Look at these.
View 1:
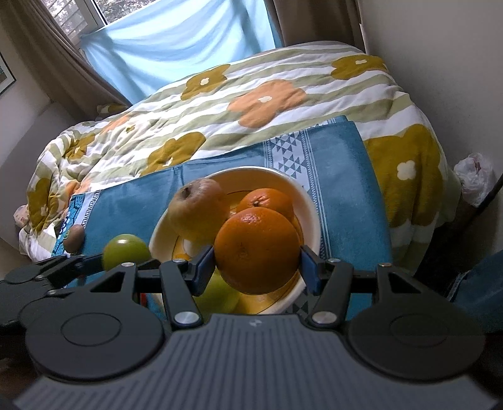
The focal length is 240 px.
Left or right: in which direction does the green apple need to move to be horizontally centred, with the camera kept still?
right
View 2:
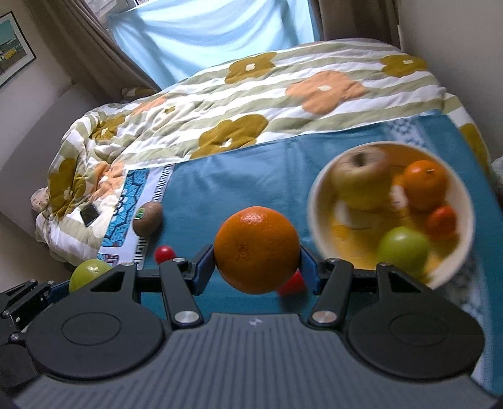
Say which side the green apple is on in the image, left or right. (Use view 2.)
right
